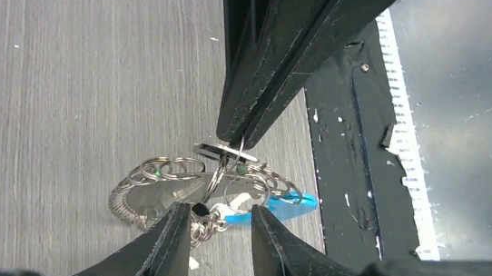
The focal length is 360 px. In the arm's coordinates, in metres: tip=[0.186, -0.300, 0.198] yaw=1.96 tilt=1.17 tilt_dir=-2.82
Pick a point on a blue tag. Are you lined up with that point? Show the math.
Blue tag: pixel (284, 211)
Spot straight below the gripper: (188, 244)
Gap right in the image ≈ 0.046 m
Gap up in the image ≈ 0.009 m
Image right, in the arm's axes = (cos(yaw), sin(yaw)) = (cos(1.96), sin(1.96)) = (-0.379, 0.925)
Image up, in the arm's axes = (-sin(yaw), cos(yaw)) = (-0.925, -0.379)
Move = gap right × image right + gap up × image up = 0.046 × (-0.379, 0.925) + 0.009 × (-0.925, -0.379) = (-0.026, 0.039) m
Goal = tip + move = (0.186, -0.300) + (-0.026, 0.039) = (0.160, -0.261) m
Length of the move = √((-0.026)² + 0.039²) = 0.047 m
Lined up (within 0.02 m)? 0.047 ≥ 0.02, so no
